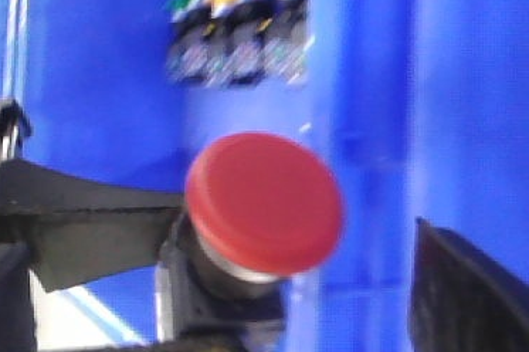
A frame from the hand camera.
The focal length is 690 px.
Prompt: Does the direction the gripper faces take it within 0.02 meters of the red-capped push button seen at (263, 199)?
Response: Yes.

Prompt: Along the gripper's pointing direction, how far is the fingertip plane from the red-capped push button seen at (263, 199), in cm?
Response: 2.7 centimeters.

